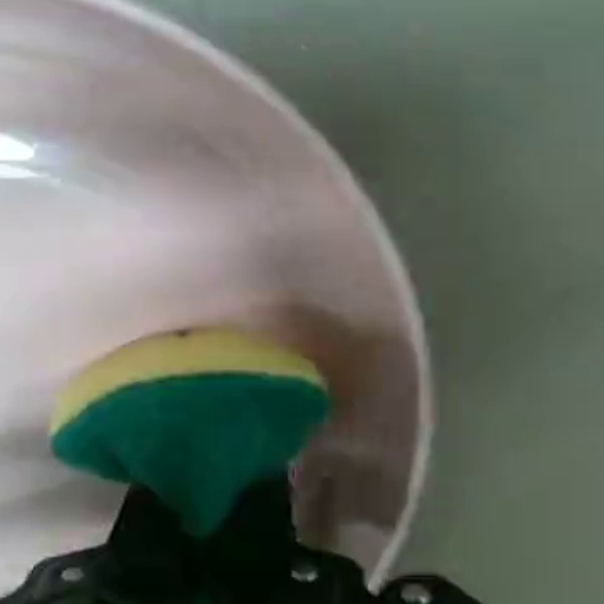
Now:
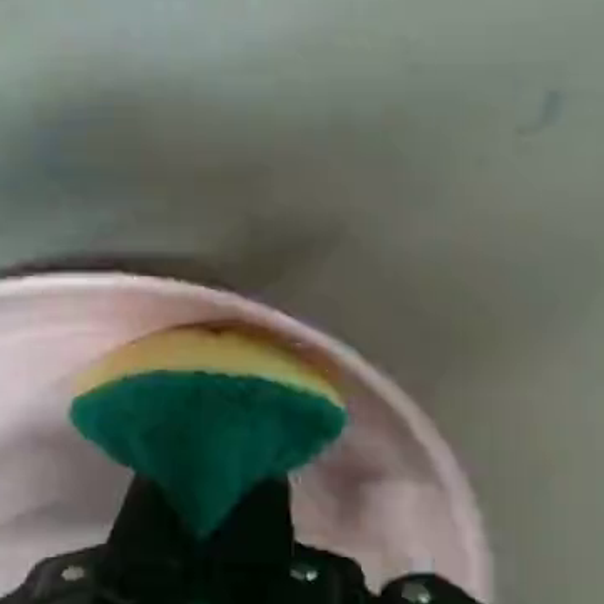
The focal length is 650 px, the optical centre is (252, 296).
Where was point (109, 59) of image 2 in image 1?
out of view
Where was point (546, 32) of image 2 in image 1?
out of view
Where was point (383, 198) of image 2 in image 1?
out of view
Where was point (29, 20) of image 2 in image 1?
out of view
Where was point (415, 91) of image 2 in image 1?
out of view
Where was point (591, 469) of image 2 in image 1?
[569, 330]
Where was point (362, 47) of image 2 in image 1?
out of view
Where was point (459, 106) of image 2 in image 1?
out of view
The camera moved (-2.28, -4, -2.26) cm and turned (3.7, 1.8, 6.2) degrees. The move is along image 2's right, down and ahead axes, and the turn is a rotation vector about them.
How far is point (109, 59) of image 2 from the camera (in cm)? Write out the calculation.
Same point in image 1: out of view, so can't triangulate
Depth ≈ 14.6 cm
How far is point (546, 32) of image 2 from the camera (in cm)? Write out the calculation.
Same point in image 1: out of view, so can't triangulate
Depth ≈ 15.5 cm
